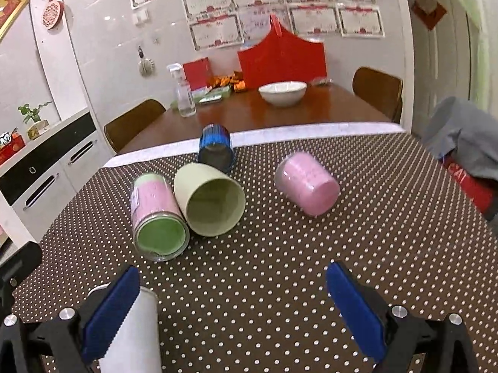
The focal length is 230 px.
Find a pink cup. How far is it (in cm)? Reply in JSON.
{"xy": [307, 184], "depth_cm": 26.9}
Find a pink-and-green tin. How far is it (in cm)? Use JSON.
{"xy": [156, 218], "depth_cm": 25.5}
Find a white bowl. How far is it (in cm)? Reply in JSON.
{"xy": [282, 92], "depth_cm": 67.6}
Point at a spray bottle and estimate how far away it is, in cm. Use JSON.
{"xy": [184, 92], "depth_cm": 81.6}
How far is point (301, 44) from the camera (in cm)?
86.6
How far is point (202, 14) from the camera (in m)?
0.97
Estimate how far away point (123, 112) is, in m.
1.38
